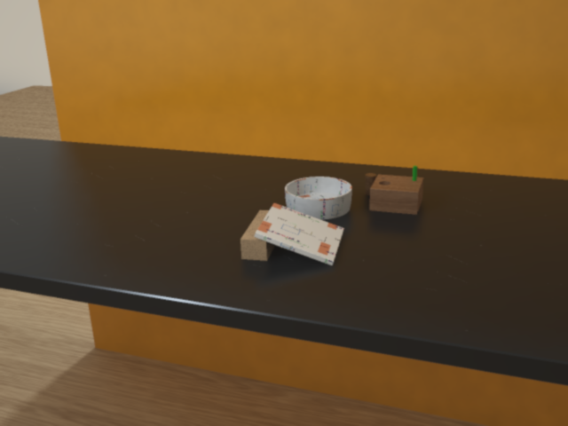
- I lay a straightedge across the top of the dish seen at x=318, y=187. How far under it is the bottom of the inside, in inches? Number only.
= 1.1
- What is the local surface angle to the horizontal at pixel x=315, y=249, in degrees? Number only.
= 17
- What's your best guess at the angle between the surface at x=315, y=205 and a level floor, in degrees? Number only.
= 88
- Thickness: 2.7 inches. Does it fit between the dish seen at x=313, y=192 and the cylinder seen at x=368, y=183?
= No.
